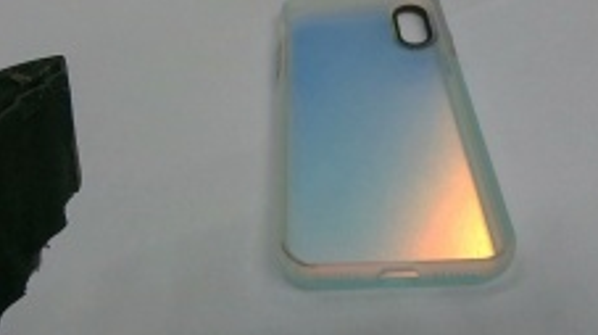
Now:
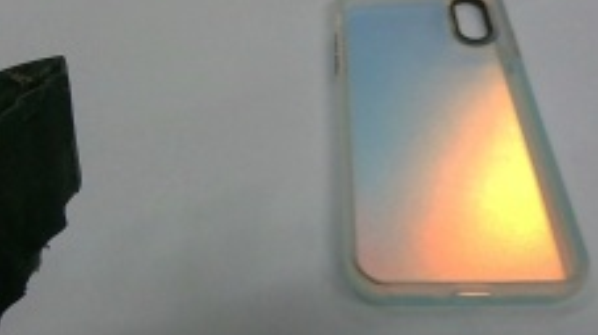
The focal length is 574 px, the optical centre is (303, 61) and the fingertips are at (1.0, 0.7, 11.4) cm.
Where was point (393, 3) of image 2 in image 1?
[338, 13]
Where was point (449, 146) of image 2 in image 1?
[386, 139]
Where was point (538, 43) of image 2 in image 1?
[477, 46]
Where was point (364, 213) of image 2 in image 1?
[297, 201]
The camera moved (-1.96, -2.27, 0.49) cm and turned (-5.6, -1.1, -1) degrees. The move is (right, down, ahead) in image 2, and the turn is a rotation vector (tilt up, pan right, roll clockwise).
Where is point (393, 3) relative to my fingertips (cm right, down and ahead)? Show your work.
Same point in image 1: (338, 13)
Lens distortion: small
Without the rotation = (338, 13) rotated by (5.6, 1.1, 1) degrees = (351, -44)
Shift in y = -44 - 3 = -47 px
Pixels from centre = -44 - 61 = -105 px
Depth = (focal length × move down - pixels from centre × move ahead) / shift = (574 × (-2.27) - (-105) × 0.49) / (-47) = (-1302.98 - (-51.45)) / (-47) = -1251.53 / (-47) = 26.6 cm
Right of the camera = (x - centre x) × depth / focal length = (393 - 303) × 26.6 / 574 = 4.2 cm
Down from the camera = (y - centre y) × depth / focal length = (3 - 61) × 26.6 / 574 = -2.7 cm
From the fingertips = (right, down, depth) - fingertips = (4.2, -2.7, 26.6) - (1.0, 0.7, 11.4) = (3.2, -3.4, 15.2) cm
Between the fingers? no
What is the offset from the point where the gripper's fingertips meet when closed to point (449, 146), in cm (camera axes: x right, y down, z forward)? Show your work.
Same point in image 1: (386, 139)
Lens distortion: small
Without the rotation = (386, 139) rotated by (5.6, 1.1, 1) degrees = (396, 84)
Shift in y = 84 - 146 = -62 px
Pixels from centre = 84 - 61 = 23 px
Depth = (focal length × move down - pixels from centre × move ahead) / shift = (574 × (-2.27) - 23 × 0.49) / (-62) = (-1302.98 - 11.27) / (-62) = -1314.25 / (-62) = 21.2 cm
Right of the camera = (x - centre x) × depth / focal length = (449 - 303) × 21.2 / 574 = 5.4 cm
Down from the camera = (y - centre y) × depth / focal length = (146 - 61) × 21.2 / 574 = 3.1 cm
From the fingertips = (right, down, depth) - fingertips = (5.4, 3.1, 21.2) - (1.0, 0.7, 11.4) = (4.4, 2.4, 9.8) cm
Between the fingers? no
